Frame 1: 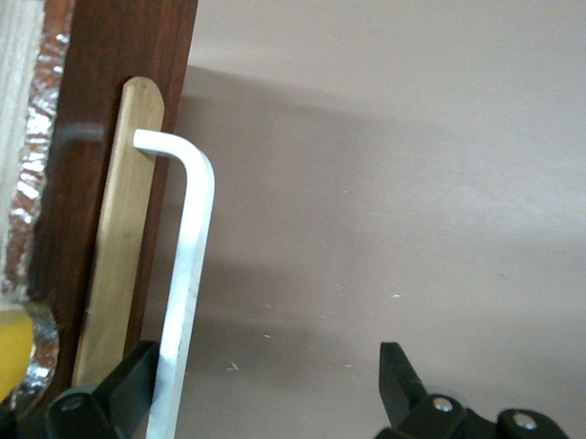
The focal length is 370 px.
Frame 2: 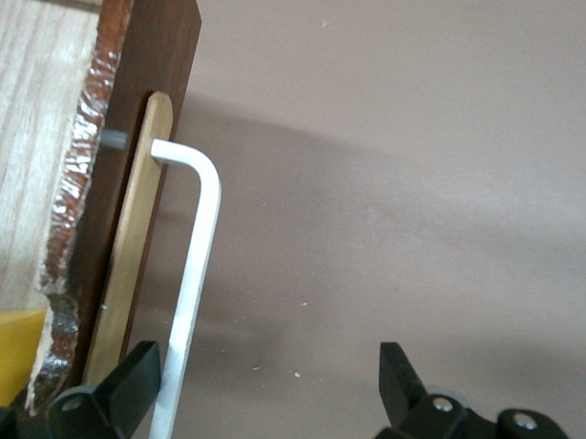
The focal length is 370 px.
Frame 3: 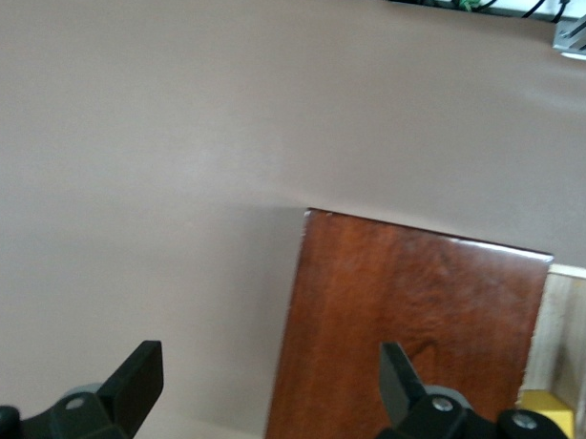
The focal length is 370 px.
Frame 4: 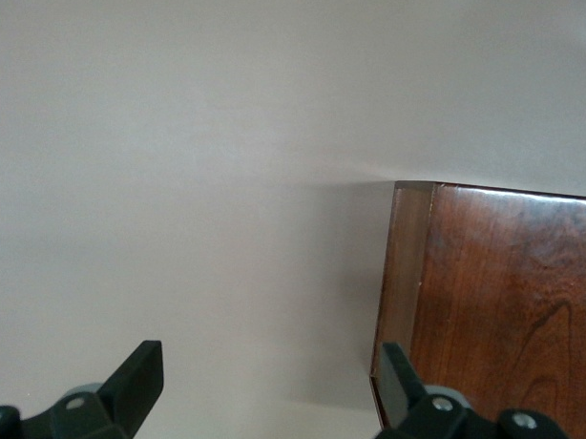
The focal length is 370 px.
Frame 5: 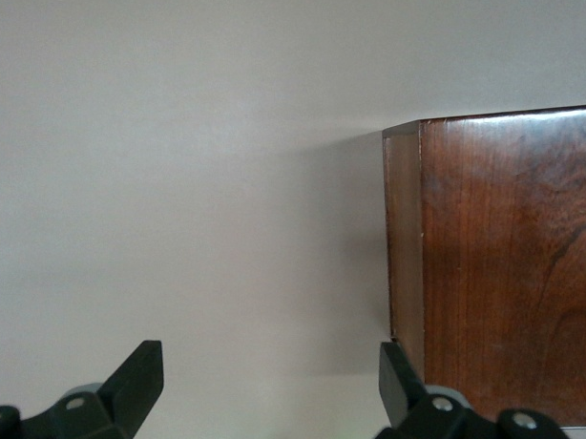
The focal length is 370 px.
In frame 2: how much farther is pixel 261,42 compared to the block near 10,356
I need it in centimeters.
Pixel 261,42 sits 17.0 centimetres further back.
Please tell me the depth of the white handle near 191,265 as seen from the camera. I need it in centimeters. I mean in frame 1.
14.0 centimetres from the camera.
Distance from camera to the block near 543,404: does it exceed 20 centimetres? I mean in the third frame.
yes
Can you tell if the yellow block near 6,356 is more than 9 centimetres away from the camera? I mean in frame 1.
yes
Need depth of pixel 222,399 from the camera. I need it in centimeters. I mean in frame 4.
66.9 centimetres from the camera.
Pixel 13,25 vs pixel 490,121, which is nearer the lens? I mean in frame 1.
Pixel 13,25 is nearer.
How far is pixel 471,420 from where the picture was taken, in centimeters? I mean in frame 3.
10.4 centimetres or so.
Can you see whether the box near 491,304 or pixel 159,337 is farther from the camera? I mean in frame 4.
Pixel 159,337, it's more distant.
